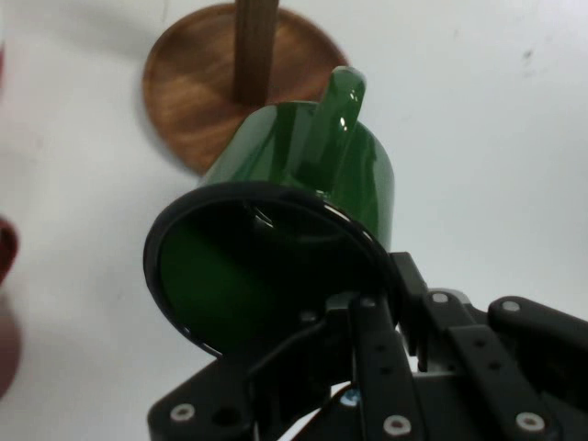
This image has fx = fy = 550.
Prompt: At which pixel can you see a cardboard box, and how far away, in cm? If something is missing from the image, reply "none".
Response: none

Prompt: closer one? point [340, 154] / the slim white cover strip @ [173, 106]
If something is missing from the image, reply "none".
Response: none

